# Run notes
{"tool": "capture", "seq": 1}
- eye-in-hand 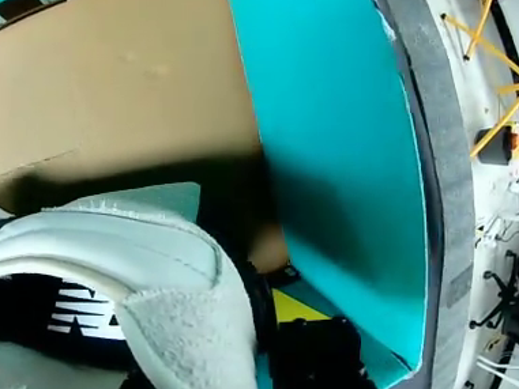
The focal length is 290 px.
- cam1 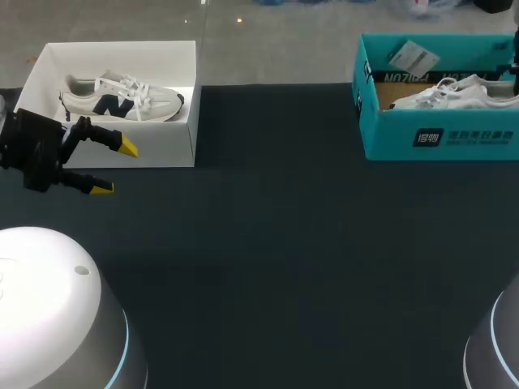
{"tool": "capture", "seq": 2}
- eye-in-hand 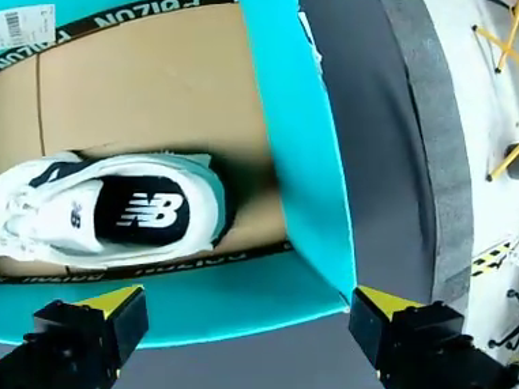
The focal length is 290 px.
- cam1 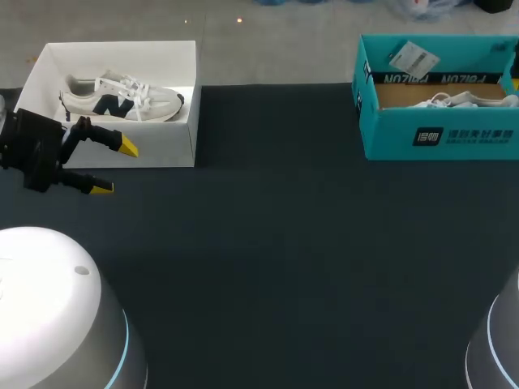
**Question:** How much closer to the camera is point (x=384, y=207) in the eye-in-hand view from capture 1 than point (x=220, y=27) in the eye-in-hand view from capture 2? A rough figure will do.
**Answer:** 17 cm

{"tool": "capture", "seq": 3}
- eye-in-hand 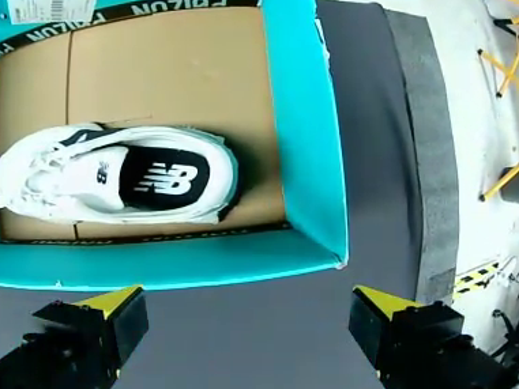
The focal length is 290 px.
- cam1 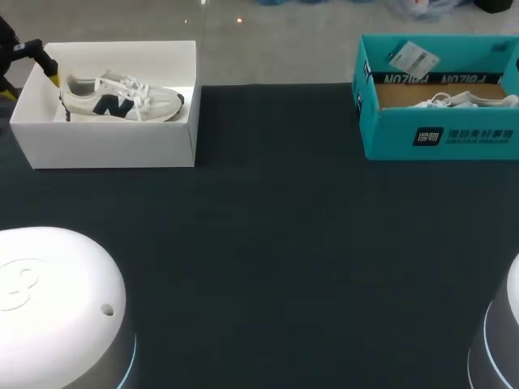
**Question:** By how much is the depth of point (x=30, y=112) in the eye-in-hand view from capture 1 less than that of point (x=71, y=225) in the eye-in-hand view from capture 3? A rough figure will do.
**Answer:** 12 cm

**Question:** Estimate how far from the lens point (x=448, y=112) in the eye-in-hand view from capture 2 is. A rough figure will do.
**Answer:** 33 cm

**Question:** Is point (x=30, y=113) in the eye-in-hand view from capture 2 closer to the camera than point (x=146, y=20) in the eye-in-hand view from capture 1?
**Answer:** no

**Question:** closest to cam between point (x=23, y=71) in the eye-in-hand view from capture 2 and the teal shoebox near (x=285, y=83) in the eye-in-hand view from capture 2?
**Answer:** the teal shoebox near (x=285, y=83) in the eye-in-hand view from capture 2

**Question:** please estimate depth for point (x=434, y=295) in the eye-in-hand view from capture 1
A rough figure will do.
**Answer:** 31 cm

